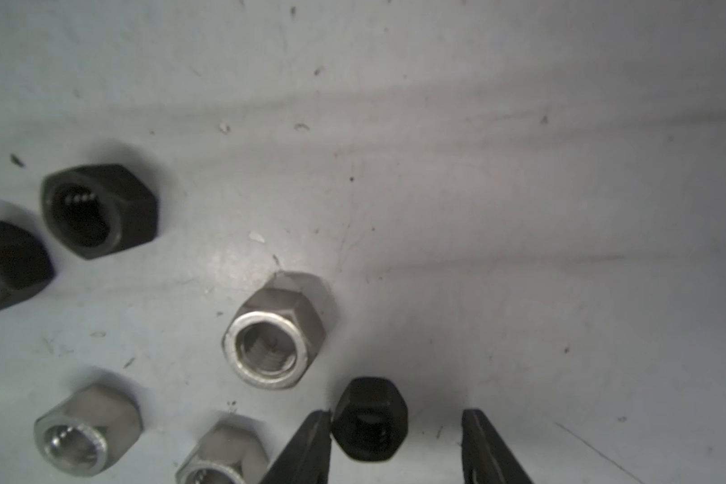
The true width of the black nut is 2.2cm.
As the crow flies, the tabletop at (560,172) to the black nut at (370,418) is 8.3cm.
